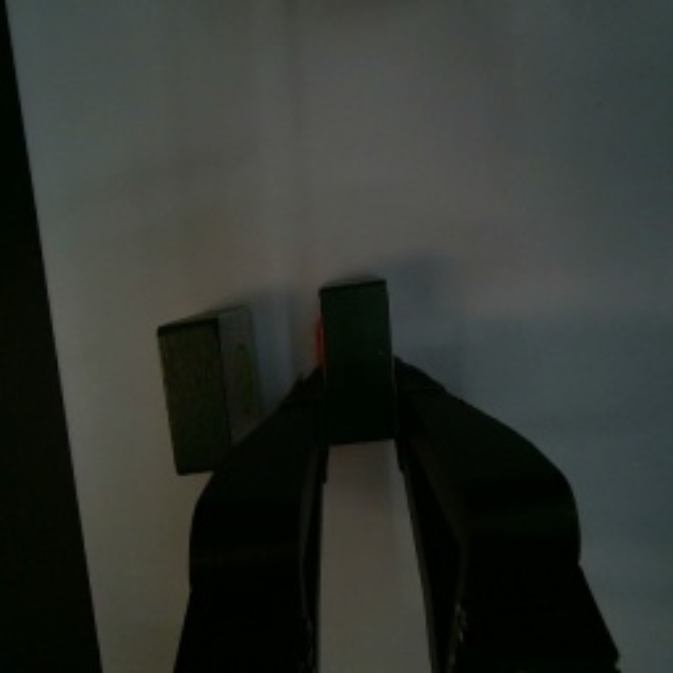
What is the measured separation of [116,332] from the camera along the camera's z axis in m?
0.17

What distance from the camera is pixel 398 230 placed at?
16.0cm

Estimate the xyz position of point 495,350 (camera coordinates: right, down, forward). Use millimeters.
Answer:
(62, 4, 162)

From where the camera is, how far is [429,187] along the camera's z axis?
0.16 m

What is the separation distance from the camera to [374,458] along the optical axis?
6.45 inches

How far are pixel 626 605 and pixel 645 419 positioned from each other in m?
0.06

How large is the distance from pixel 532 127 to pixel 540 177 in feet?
0.05

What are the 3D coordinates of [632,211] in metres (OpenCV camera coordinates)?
(0.110, -0.035, 0.153)

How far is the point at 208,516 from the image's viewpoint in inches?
2.83

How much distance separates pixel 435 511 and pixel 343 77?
12.0 centimetres

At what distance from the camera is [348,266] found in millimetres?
162

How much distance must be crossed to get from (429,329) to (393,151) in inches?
2.11

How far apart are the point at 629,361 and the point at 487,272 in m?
0.06

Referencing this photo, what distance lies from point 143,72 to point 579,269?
7.06 inches

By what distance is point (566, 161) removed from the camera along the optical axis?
0.501ft

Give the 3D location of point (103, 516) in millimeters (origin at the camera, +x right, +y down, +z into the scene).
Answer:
(-105, 60, 181)

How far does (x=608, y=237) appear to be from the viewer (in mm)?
154

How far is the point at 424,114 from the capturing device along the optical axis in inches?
6.09
